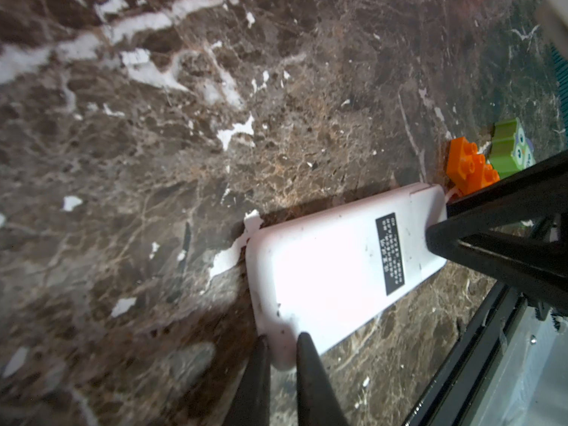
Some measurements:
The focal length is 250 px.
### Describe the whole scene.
A long white object with rounded corners and a dark printed label lies on a brown marbled surface with pale veins. Black gripper fingers reach in from the right and the bottom edge. An orange toy brick and a green block sit near the far end of the white object.

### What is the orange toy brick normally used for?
It is normally used by children to build things by joining it to other bricks.

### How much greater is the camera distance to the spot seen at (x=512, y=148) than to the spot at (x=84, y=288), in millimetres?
~165 mm

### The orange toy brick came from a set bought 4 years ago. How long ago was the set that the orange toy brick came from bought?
4 years ago

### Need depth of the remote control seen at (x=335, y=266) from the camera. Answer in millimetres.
~108 mm

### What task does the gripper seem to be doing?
It seems to be picking up or putting down a long white object on a marbled surface.

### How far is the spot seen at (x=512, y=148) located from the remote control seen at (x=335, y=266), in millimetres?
~249 mm

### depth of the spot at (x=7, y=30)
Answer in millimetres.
~68 mm

